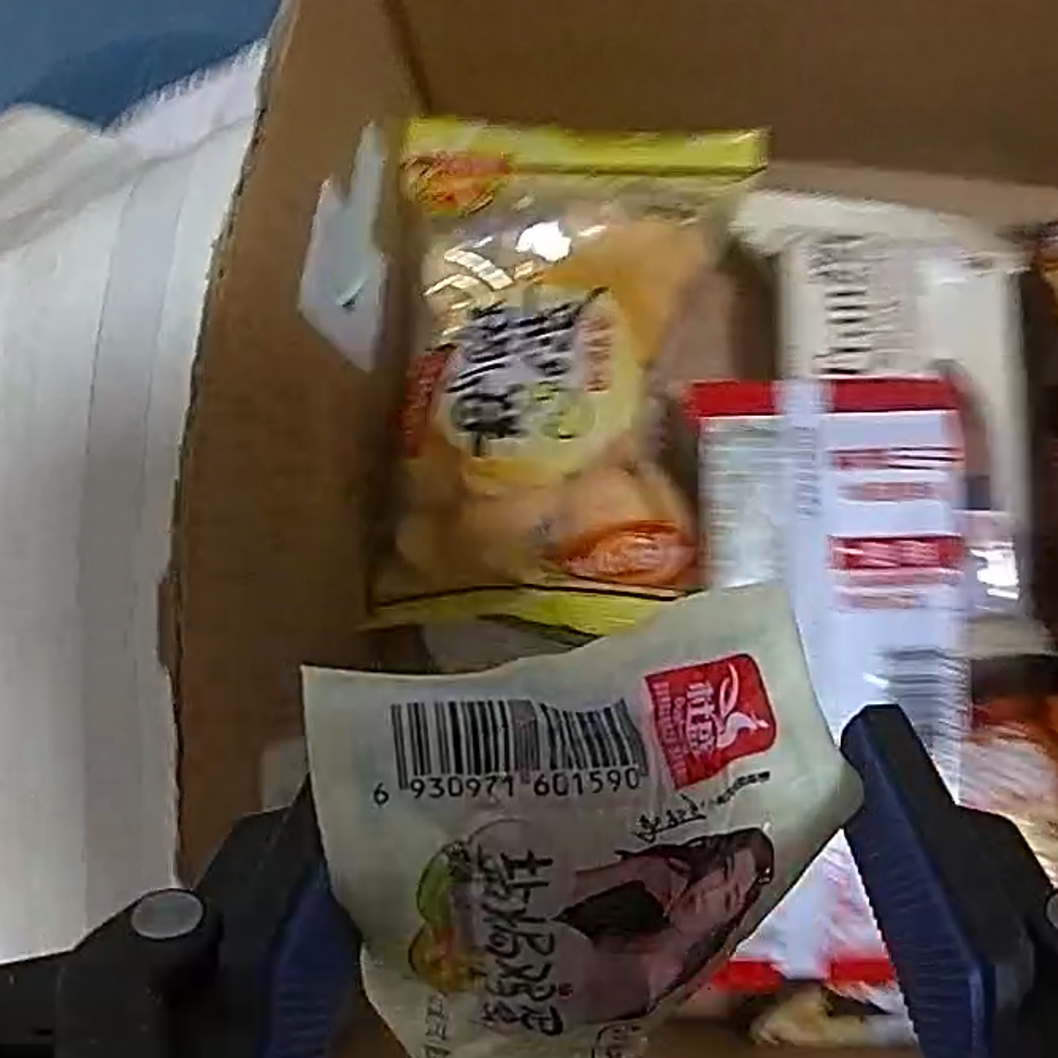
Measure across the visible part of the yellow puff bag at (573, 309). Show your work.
True size ≈ 11.6 cm
Edge pixels: (554, 623), (585, 133)
Size in the image = sqrt((585 - 554)^2 + (623 - 133)^2) = 491 px
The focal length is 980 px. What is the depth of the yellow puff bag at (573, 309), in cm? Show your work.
Distance = focal length * true size / size in the image = 980 * 11.6 / 491 = 23.2 cm
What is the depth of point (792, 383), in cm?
21.3
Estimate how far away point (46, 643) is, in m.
0.216
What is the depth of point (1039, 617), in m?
0.226
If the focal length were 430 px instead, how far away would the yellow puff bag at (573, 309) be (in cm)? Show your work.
Distance = focal length * true size / size in the image = 430 * 11.6 / 491 = 10.2 cm
